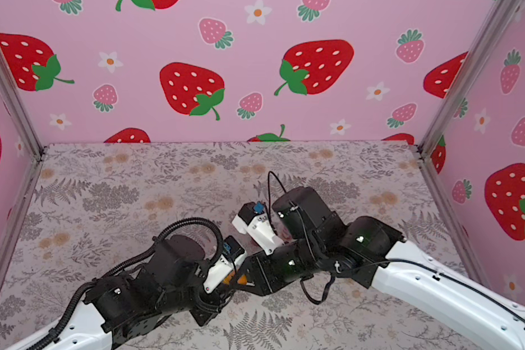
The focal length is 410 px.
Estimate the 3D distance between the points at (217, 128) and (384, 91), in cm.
47.4
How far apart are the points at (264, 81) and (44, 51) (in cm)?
57.3
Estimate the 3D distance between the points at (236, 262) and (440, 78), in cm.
82.5
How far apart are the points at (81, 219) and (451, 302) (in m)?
0.868
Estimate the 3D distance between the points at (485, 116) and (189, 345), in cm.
90.2
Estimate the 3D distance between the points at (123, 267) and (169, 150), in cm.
67.5
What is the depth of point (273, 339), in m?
0.876
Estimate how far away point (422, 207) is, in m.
1.107
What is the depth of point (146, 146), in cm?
124.9
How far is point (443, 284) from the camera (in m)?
0.474
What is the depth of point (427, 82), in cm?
110.4
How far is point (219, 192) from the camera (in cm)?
113.4
